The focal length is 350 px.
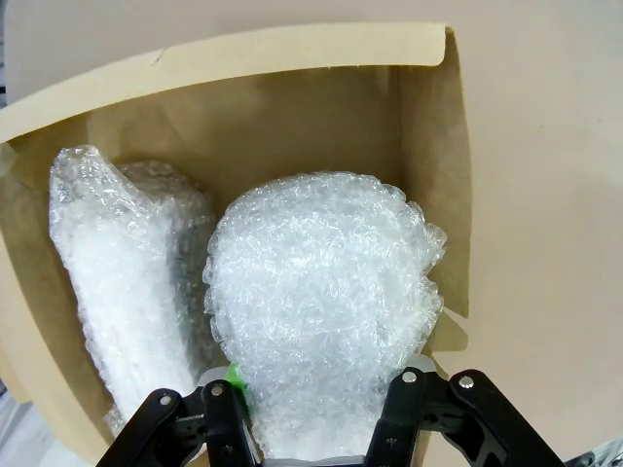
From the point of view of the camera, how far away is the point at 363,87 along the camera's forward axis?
17.4 centimetres

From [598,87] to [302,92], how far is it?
198mm

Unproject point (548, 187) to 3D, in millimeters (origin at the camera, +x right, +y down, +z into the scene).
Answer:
(152, -34, 193)

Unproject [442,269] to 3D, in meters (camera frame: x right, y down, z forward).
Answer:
(0.051, 0.012, 0.134)

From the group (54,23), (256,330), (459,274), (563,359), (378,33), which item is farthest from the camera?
(563,359)

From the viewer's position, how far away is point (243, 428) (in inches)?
3.25

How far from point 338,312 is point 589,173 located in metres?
0.212

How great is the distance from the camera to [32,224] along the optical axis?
131mm

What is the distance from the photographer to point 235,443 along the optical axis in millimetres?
77

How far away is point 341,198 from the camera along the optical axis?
0.384 ft

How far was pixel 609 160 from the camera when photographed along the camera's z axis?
18.4cm

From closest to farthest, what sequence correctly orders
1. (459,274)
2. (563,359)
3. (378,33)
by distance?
(378,33) < (459,274) < (563,359)

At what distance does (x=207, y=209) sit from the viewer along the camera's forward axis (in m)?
0.179

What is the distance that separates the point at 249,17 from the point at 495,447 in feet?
0.691

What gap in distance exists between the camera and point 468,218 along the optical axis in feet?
0.375

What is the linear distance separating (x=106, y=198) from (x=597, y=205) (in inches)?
11.53

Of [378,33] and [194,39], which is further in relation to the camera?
[194,39]

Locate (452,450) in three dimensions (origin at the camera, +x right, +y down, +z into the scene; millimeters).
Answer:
(139, 214, 293)

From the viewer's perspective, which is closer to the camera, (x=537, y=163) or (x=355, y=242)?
(x=355, y=242)

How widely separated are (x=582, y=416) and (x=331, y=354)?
40.2 centimetres

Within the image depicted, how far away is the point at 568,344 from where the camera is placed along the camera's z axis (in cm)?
24.4

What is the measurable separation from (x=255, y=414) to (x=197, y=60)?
0.112 meters

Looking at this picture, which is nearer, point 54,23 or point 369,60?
point 369,60
